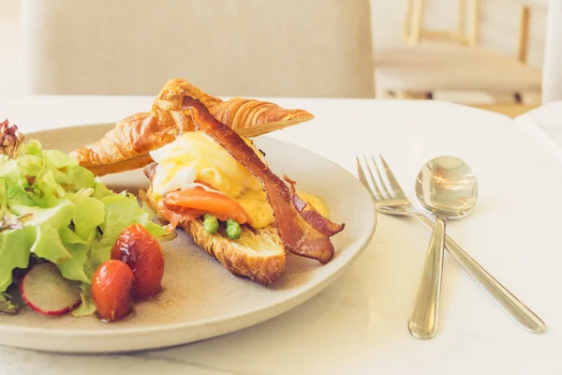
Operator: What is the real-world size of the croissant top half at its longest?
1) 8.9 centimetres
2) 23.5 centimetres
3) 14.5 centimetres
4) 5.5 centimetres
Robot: 3) 14.5 centimetres
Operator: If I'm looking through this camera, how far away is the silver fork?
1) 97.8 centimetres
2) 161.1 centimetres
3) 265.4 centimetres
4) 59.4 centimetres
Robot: 4) 59.4 centimetres
